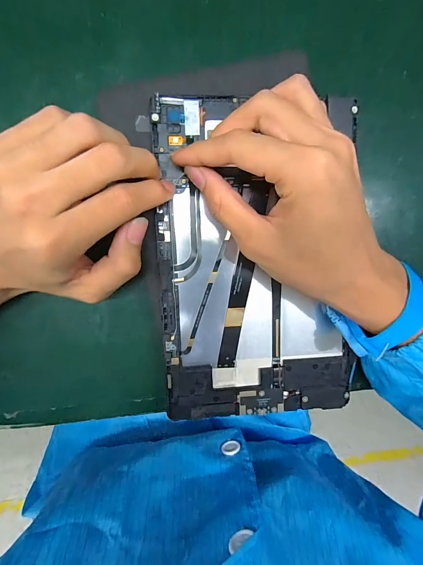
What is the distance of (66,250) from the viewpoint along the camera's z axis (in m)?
0.16

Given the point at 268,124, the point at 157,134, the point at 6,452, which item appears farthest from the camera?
the point at 6,452

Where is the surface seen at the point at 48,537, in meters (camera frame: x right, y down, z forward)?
(-0.109, 0.170, 0.202)

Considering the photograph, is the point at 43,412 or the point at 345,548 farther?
the point at 43,412

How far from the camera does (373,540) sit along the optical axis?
0.22 meters

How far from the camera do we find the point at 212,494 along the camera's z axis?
0.27 meters

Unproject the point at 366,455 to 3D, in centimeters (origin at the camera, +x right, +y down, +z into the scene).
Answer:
(54.0, 60.5, 105.9)

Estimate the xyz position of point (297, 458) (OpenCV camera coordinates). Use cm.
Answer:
(9.0, 18.4, 31.8)

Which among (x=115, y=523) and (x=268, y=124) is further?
(x=115, y=523)

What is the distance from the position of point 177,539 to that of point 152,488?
4.5cm

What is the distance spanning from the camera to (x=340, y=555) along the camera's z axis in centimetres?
21.5

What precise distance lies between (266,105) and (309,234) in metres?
0.08

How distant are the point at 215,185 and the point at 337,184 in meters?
0.07

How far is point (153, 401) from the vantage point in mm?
261

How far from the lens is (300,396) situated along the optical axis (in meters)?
0.25

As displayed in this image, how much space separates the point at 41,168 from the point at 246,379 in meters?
0.20

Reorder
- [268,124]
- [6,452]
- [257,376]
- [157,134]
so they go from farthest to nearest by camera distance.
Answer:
[6,452] > [257,376] > [157,134] > [268,124]

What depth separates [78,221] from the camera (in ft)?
0.53

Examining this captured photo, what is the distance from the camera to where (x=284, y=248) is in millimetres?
187

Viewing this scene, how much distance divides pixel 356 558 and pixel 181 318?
20.8cm

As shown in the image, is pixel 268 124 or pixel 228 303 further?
pixel 228 303

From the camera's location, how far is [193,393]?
239mm

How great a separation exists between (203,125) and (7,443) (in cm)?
127.0
